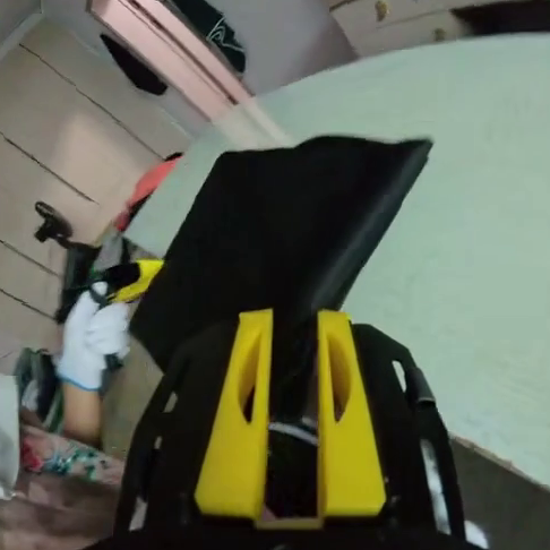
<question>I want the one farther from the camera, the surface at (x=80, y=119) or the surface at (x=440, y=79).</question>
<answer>The surface at (x=80, y=119).</answer>
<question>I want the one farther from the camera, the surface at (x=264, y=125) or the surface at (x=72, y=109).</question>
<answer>The surface at (x=72, y=109).</answer>
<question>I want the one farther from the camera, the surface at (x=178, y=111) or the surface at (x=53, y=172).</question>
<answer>The surface at (x=178, y=111).</answer>
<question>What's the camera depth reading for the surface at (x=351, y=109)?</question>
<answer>Roughly 1.6 ft.</answer>
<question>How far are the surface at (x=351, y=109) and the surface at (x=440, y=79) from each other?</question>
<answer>Roughly 0.5 ft.</answer>
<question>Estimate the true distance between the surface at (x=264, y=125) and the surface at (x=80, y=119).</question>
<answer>Roughly 12.6 ft.</answer>
